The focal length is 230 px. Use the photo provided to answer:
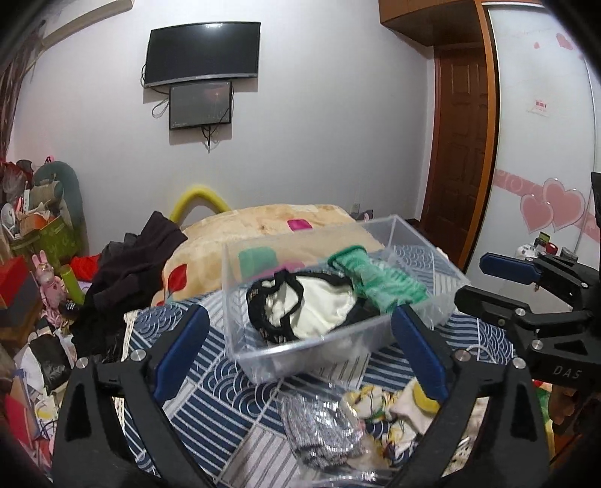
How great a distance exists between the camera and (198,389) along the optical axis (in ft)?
0.60

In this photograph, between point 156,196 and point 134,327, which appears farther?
point 156,196

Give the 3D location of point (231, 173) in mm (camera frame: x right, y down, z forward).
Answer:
(-462, -461, 1440)

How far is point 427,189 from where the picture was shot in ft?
6.83

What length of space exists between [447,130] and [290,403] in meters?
2.36

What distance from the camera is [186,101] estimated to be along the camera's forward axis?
1055 mm

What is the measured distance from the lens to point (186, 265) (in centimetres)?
56.2

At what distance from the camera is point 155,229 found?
72.3cm

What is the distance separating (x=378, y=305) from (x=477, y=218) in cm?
132.0

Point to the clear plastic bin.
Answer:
(263, 357)

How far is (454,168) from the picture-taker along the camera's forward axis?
5.555 feet

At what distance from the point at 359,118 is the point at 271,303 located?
180.6 centimetres

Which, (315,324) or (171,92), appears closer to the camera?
(315,324)

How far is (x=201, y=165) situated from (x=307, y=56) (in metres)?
1.07

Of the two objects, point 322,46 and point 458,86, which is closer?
point 322,46

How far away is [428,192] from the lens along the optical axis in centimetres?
207.6

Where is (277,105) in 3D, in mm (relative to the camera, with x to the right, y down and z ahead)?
(-156, -915, 1345)

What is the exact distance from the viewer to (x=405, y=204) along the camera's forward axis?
2201mm
